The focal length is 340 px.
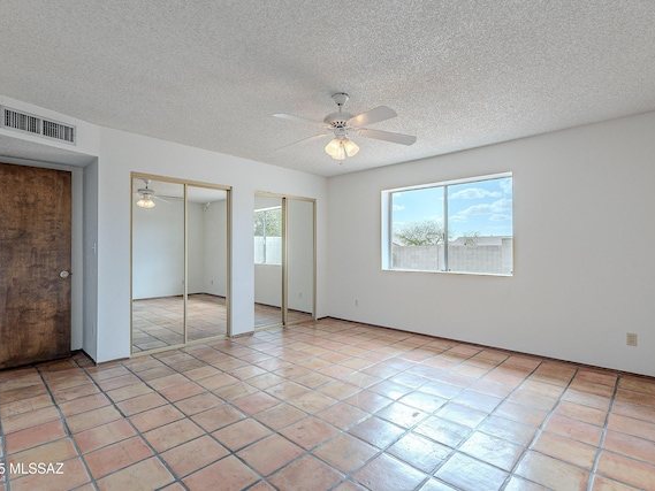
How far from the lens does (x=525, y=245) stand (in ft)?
13.2

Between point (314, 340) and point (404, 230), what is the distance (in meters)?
2.20

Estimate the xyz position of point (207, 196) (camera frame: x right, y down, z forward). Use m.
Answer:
(-1.70, -0.70, 4.84)

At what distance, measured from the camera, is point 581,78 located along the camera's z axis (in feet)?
8.58

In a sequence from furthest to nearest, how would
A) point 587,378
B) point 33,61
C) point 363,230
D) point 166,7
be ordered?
point 363,230 → point 587,378 → point 33,61 → point 166,7

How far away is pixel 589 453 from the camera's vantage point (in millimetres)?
2115

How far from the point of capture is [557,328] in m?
3.78

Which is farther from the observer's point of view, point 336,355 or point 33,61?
point 336,355

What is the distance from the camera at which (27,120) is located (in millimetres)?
3128

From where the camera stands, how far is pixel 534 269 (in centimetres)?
395

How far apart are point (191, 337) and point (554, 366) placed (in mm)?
4408

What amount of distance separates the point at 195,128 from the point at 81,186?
1715mm

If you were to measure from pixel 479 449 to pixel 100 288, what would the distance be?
3874mm

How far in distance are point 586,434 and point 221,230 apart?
4.45 metres

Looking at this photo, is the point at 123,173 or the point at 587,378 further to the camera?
the point at 123,173

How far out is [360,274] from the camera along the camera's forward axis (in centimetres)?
577

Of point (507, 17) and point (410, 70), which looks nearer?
point (507, 17)

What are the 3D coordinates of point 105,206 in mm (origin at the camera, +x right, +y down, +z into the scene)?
(-2436, -430, 3749)

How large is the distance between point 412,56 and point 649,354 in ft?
11.8

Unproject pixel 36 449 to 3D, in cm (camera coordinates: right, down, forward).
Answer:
(-186, 130, 219)

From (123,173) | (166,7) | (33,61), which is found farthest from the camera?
(123,173)

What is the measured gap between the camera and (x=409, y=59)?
2.36 m

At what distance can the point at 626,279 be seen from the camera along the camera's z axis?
3.38 m
